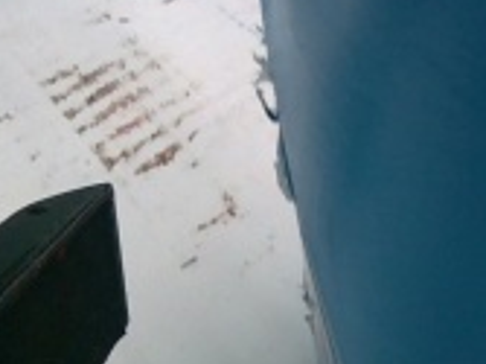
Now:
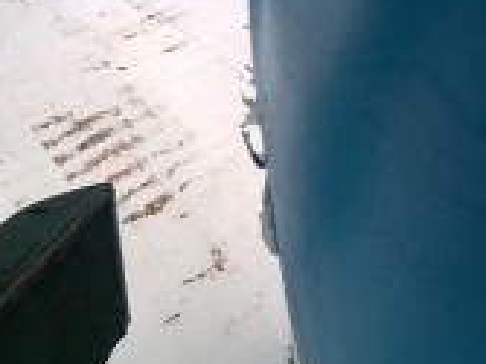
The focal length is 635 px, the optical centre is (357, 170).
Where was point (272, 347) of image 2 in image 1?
[286, 286]
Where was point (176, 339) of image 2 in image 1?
[193, 282]
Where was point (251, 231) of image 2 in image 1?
[262, 178]
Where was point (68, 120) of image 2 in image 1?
[74, 74]
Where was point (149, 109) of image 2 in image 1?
[154, 60]
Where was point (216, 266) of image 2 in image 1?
[228, 212]
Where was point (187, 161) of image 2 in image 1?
[194, 111]
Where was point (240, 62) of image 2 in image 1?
[240, 10]
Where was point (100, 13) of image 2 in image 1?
out of view
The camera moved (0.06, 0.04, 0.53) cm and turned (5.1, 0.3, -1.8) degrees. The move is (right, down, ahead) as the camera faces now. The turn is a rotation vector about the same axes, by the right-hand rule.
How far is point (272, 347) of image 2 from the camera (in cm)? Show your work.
In image 1: (286, 286)
Lens distortion: small
Corrected for the turn = (286, 286) rotated by (-5.1, -0.3, 1.8) degrees = (277, 343)
Disparity in x = 277 - 272 = 5 px, too small to triangulate
Depth by eye ≈ 16.6 cm
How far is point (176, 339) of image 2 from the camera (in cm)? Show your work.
In image 1: (193, 282)
Lens distortion: small
Corrected for the turn = (193, 282) rotated by (-5.1, -0.3, 1.8) degrees = (182, 336)
Disparity in x = 182 - 176 = 6 px, too small to triangulate
Depth by eye ≈ 16.9 cm
